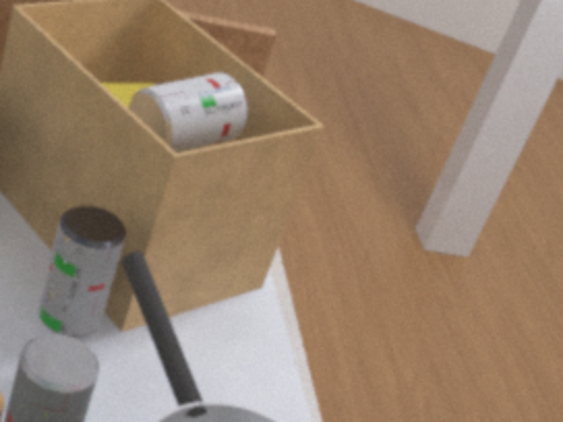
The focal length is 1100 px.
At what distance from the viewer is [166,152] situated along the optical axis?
101.8 centimetres

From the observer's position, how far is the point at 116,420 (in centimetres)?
102.7

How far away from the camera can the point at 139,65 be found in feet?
4.391

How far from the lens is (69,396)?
0.874 metres

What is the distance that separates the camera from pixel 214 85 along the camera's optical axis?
1.147m

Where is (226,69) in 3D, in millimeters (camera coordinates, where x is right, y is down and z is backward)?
(-62, -159, -1228)

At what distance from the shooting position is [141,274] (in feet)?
3.339

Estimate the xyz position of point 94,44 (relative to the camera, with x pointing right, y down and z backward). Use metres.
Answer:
(-0.220, -0.196, -1.273)

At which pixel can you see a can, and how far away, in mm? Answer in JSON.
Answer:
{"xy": [81, 269], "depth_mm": 1044}

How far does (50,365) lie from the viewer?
883 mm

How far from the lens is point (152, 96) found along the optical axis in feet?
3.618
